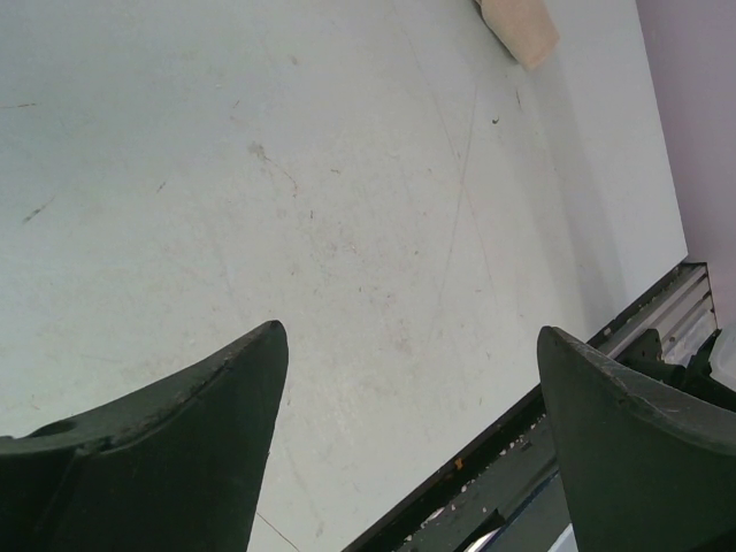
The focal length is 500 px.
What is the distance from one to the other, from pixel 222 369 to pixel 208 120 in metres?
0.234

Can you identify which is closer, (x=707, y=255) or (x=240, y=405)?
(x=240, y=405)

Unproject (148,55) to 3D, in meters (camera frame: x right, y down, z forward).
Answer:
(-0.121, -0.122, 0.285)

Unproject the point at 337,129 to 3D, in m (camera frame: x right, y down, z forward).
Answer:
(-0.021, -0.104, 0.353)

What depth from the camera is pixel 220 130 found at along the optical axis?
30.6 centimetres

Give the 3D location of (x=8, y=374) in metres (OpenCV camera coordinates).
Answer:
(-0.165, 0.046, 0.243)

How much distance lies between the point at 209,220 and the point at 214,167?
0.105ft

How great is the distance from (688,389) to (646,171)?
1.017ft

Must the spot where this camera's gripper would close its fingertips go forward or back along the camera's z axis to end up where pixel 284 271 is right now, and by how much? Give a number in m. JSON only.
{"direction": "forward", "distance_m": 0.175}

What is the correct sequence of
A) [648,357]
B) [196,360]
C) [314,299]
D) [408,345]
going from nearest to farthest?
[196,360], [314,299], [408,345], [648,357]

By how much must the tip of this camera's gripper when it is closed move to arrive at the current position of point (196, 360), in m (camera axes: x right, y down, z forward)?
(-0.110, 0.030, 0.141)

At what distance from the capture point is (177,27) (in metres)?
0.295

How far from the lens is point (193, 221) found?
0.965ft

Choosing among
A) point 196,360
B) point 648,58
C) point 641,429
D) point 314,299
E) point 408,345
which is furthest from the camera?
point 648,58

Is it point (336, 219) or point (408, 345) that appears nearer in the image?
point (336, 219)

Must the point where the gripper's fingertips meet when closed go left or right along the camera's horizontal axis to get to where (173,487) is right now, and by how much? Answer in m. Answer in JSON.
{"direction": "left", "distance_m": 0.045}

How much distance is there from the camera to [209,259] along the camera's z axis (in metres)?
0.298

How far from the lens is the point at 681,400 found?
3.28 inches

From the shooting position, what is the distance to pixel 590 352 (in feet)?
0.366

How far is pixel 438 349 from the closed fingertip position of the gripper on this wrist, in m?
0.254

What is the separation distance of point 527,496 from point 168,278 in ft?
1.202

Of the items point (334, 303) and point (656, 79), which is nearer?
point (334, 303)

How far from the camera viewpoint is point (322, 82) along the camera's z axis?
0.348 meters

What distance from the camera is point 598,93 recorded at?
564 millimetres

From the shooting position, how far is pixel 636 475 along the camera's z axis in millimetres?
78

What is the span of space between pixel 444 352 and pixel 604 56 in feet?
1.432

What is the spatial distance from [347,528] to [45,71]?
1.053ft
